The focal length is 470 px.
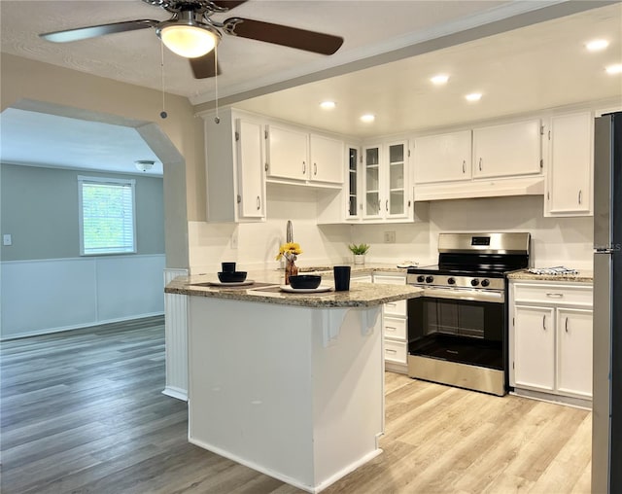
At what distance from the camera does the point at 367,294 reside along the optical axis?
84.7 inches

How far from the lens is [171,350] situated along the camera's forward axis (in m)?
3.69

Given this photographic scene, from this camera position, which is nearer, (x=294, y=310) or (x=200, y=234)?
(x=294, y=310)

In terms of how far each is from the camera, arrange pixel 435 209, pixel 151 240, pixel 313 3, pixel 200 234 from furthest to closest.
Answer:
pixel 151 240, pixel 435 209, pixel 200 234, pixel 313 3

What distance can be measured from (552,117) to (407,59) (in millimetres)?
1710

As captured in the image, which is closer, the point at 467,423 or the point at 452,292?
the point at 467,423

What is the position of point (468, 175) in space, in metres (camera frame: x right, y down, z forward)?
(1.37, -0.62, 4.05)

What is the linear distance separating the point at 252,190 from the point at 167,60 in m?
1.15

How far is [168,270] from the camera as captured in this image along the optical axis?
3.68m

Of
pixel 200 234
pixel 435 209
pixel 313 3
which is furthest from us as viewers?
pixel 435 209

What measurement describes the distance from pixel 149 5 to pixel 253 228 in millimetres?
2206

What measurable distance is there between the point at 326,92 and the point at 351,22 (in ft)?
2.69

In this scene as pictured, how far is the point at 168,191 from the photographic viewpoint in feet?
12.3

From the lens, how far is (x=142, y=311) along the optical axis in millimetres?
7324

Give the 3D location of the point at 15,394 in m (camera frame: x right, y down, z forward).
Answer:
(-2.41, 1.20, 3.79)

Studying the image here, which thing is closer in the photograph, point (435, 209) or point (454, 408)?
point (454, 408)

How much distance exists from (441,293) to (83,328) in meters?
5.13

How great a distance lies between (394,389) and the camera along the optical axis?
3.74 meters

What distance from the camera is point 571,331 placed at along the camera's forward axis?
3.26 metres

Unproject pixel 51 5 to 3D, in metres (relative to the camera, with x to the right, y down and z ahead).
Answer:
(-1.18, -1.10, 2.13)

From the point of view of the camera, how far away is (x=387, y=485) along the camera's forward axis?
229cm

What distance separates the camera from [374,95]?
323 cm

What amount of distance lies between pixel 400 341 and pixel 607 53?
103 inches
